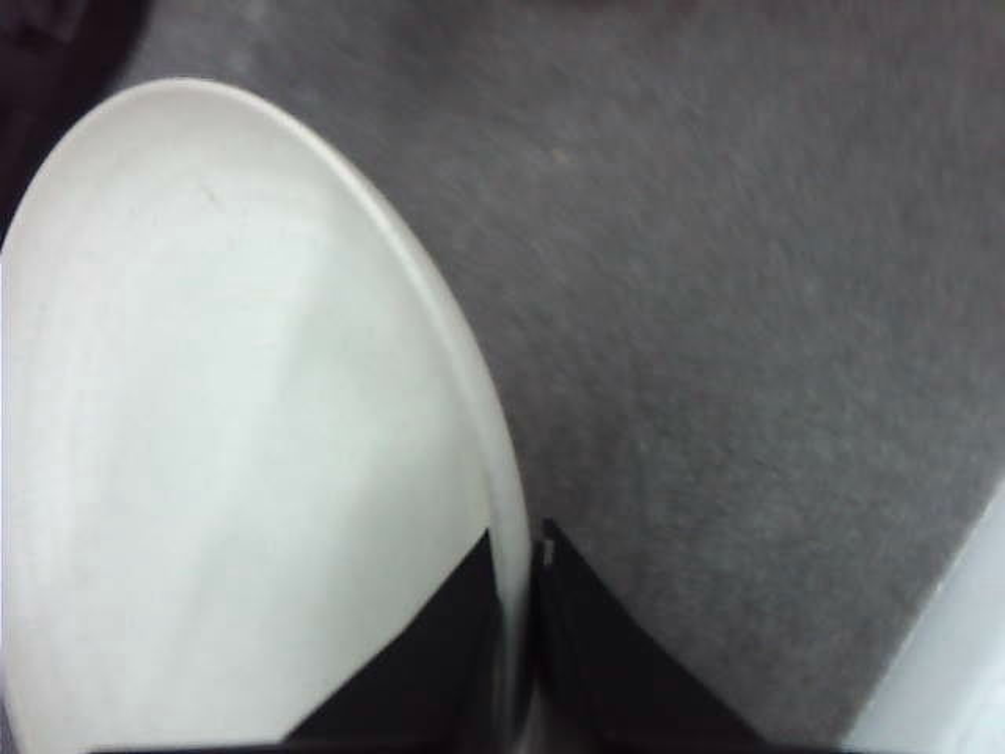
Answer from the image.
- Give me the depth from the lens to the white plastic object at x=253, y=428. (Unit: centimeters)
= 17.1
